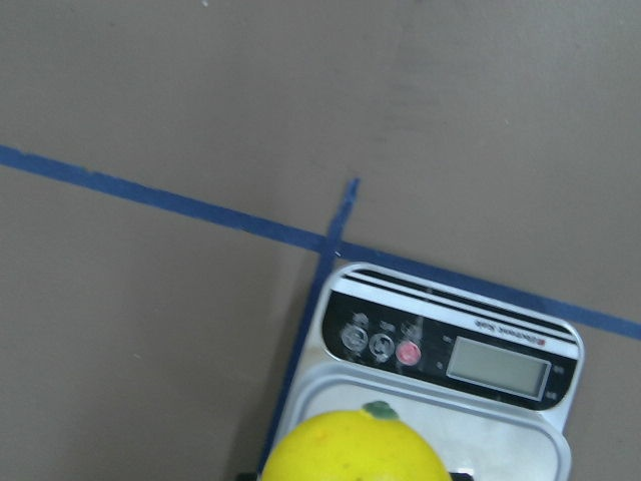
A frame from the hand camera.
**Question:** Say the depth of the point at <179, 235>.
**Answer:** 25.5 centimetres.

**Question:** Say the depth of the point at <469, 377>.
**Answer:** 25.4 centimetres.

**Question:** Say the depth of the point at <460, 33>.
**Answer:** 26.7 centimetres.

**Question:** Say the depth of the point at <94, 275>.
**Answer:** 25.1 centimetres.

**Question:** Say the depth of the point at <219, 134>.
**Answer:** 25.5 centimetres.

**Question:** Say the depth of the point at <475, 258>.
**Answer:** 27.1 centimetres.

